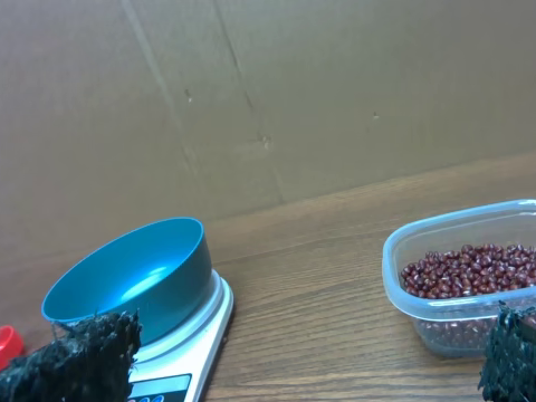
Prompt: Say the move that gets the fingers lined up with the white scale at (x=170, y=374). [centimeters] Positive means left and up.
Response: 13.3, -21.0

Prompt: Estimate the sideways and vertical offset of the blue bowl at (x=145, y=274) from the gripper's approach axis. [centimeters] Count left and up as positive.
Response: 21.4, -20.1

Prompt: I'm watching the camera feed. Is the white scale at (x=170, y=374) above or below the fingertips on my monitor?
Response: below

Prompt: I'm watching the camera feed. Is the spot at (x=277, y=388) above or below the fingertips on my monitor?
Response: below

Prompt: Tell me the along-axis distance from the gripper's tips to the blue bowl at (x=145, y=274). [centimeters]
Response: 29.8

